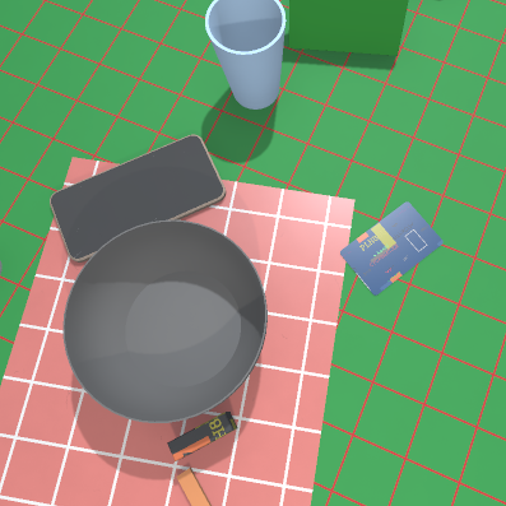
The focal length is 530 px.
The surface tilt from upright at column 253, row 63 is 6°.
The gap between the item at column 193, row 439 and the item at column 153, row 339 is 10 millimetres.
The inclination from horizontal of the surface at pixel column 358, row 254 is 0°.
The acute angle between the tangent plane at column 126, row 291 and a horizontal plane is 49°.
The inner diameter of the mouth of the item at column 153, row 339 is 157 millimetres.
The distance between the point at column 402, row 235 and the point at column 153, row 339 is 250 millimetres.
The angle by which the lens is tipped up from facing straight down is 16°.
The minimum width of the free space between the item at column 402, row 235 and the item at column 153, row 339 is 93 millimetres.
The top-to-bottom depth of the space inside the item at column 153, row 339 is 65 millimetres.
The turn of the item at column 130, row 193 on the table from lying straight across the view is 24°.
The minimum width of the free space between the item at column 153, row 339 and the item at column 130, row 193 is 36 millimetres.
